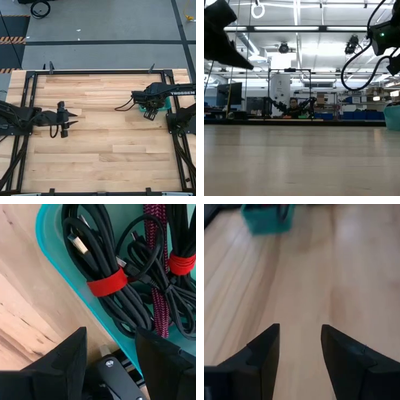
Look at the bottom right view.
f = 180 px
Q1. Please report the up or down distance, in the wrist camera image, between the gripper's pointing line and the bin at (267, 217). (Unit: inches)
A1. up by 4.2in

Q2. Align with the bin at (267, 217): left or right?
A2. left

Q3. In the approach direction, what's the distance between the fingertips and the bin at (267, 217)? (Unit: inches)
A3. roughly 15.2in

